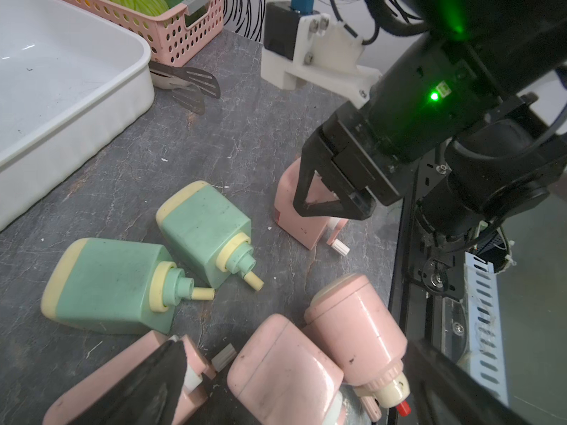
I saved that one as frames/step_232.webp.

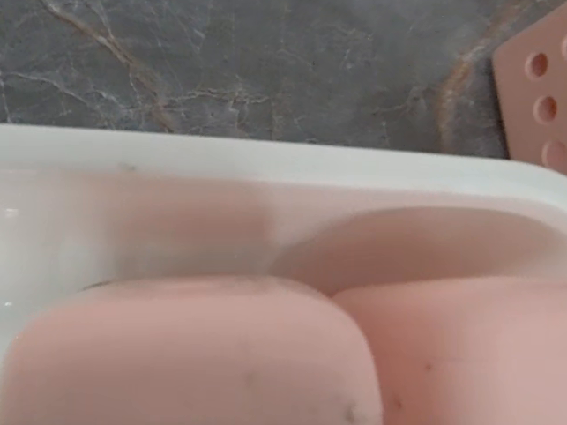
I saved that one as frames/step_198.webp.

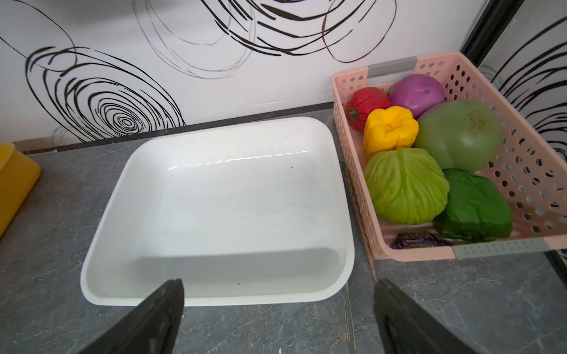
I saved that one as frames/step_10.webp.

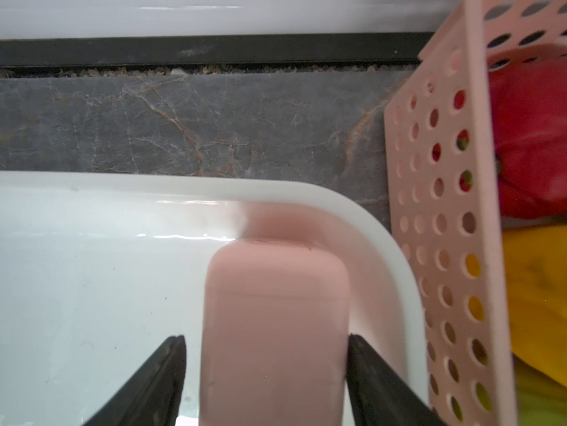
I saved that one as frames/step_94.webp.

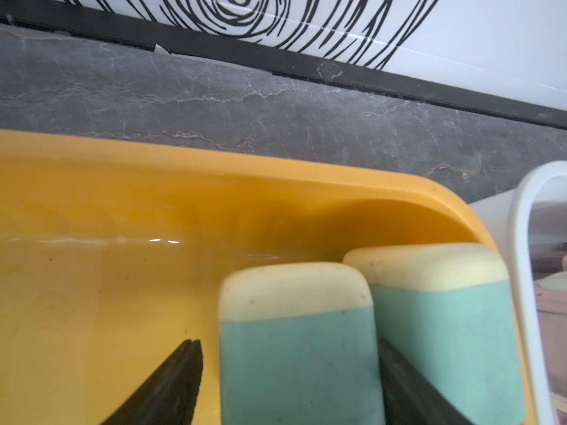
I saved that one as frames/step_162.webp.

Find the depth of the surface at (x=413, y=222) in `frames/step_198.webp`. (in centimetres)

around 13.9 cm

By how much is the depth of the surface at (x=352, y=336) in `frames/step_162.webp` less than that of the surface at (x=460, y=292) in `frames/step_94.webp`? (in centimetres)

2.4 cm

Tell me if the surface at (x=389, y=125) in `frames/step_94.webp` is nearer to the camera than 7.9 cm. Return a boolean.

false

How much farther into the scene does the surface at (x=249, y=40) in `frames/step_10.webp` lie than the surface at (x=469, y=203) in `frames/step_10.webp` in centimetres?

around 13.2 cm

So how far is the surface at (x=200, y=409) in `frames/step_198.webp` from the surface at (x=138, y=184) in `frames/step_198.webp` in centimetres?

around 4.4 cm

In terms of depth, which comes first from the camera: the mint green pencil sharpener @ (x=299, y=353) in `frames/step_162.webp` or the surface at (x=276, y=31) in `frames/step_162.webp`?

the mint green pencil sharpener @ (x=299, y=353) in `frames/step_162.webp`

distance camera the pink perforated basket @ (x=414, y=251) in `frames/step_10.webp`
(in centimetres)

around 19.7 cm

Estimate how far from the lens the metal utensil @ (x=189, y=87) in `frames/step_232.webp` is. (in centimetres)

around 36.0 cm

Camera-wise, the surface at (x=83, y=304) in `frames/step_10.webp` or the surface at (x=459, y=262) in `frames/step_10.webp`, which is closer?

the surface at (x=459, y=262) in `frames/step_10.webp`

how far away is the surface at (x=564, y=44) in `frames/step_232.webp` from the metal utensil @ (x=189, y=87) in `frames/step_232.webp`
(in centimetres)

around 38.4 cm

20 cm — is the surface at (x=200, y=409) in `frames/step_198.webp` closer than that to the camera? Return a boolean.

true

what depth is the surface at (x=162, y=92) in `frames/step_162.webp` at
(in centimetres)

around 15.7 cm

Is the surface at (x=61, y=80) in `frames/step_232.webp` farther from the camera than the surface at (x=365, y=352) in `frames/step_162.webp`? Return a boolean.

true

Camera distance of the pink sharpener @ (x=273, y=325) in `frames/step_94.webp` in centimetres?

around 8.0 cm

